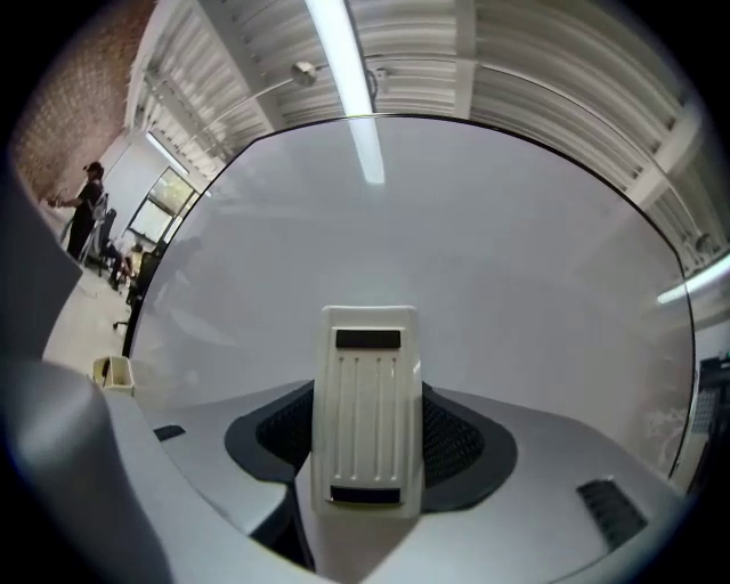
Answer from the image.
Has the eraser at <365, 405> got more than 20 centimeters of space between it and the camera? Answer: no
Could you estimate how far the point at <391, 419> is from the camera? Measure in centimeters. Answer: 8 centimeters
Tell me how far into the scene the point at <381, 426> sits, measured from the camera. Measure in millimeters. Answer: 74 millimeters
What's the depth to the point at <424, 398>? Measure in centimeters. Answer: 8 centimeters
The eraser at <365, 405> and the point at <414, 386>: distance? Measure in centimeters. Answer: 3 centimeters
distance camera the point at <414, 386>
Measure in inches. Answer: 3 inches
